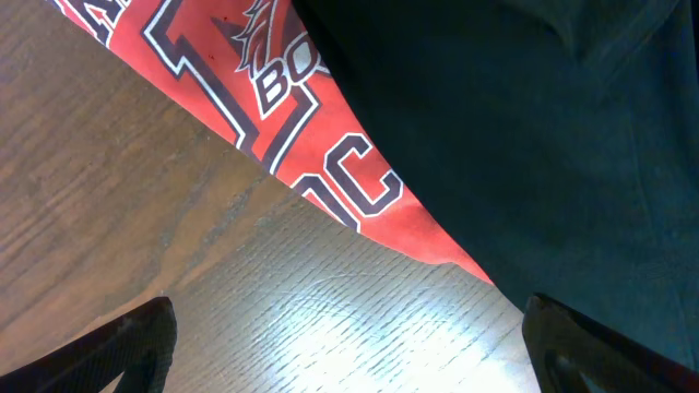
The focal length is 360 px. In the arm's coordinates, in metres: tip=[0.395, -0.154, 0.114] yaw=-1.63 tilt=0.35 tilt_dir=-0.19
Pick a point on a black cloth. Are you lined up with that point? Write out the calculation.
Black cloth: pixel (522, 98)
Where the gripper would land: (338, 235)
Offset right in the picture ≈ 0.103 m
Offset up in the picture ≈ 0.081 m
Picture right, in the arm's axes = (cos(yaw), sin(yaw)) = (cos(-1.63), sin(-1.63)) = (-0.059, -0.998)
Picture up, in the arm's axes = (-sin(yaw), cos(yaw)) = (0.998, -0.059)
Move = offset right × picture right + offset up × picture up = 0.103 × (-0.059, -0.998) + 0.081 × (0.998, -0.059) = (0.075, -0.108) m
Goal = tip + move = (0.395, -0.154) + (0.075, -0.108) = (0.470, -0.262) m
Length of the move = √(0.075² + (-0.108)²) = 0.131 m
Lined up (within 0.02 m)? 0.131 ≥ 0.02, so no
